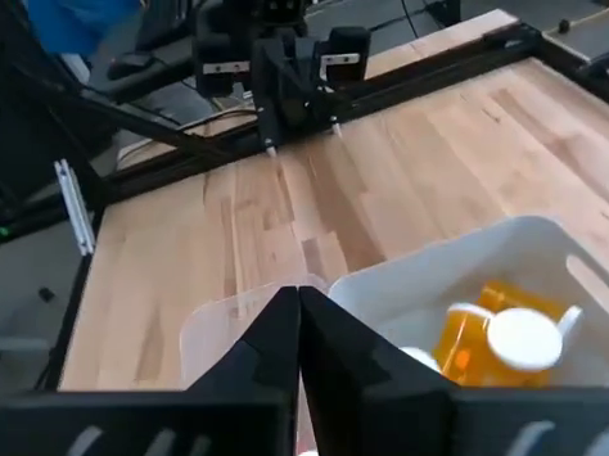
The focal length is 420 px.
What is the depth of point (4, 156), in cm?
242.0
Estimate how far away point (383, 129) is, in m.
0.618
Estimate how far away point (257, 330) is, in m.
0.077
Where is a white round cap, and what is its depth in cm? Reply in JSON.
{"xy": [524, 335], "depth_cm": 29.2}
